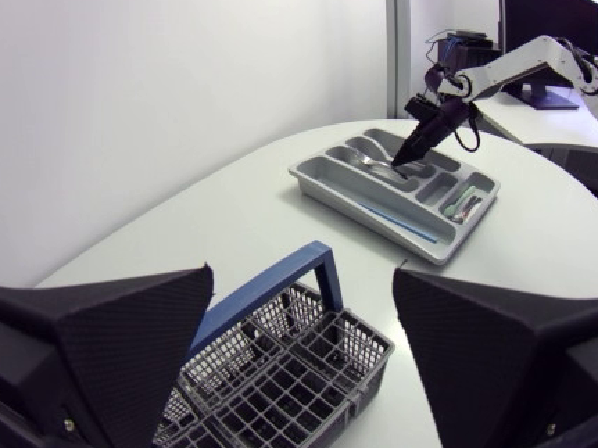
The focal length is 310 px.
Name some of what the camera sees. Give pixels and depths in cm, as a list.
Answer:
- organizer [360, 214]: 52.7 cm
- basket [294, 376]: 24.1 cm

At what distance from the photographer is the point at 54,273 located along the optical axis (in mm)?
534

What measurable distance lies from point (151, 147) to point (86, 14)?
0.34 metres

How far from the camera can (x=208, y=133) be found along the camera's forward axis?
741 mm

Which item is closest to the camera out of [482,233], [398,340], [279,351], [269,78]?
[279,351]

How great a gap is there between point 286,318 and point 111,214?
1.695 feet

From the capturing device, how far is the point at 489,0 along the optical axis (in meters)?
1.31

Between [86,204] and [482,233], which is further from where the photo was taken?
[86,204]

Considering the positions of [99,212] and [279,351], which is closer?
[279,351]

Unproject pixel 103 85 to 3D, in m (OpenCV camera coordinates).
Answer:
(-0.400, -0.268, 0.501)

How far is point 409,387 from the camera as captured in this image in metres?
0.33

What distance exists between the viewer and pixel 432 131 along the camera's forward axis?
0.54 metres

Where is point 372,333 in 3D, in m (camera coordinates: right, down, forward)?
(0.065, 0.100, 0.266)

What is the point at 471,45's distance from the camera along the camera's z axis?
40.31 inches

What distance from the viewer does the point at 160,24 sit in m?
0.52

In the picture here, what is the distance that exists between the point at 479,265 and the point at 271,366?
376 millimetres

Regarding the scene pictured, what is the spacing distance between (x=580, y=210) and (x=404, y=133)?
1.741ft

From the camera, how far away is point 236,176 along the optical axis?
2.459 ft
